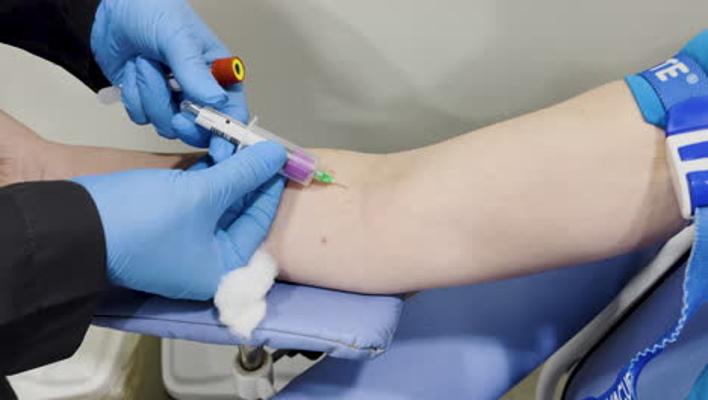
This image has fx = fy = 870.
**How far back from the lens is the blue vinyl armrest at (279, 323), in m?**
0.588

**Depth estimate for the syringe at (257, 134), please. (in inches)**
25.2

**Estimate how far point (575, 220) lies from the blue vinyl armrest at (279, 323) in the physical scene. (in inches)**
8.2

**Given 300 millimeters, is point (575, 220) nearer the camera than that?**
nope

